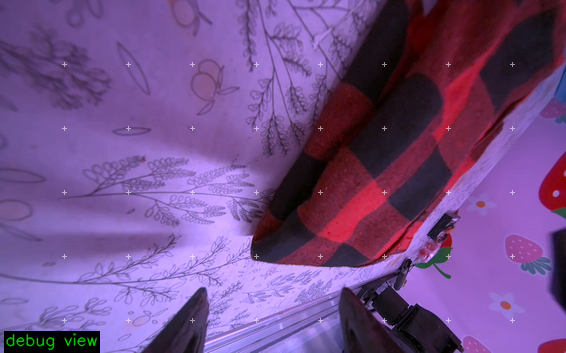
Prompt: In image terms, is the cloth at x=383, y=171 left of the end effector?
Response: no

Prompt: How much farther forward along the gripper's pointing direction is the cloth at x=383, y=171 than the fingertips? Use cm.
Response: 2.5 centimeters

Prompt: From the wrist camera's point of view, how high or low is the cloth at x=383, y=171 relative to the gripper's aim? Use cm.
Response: 4.9 centimeters up

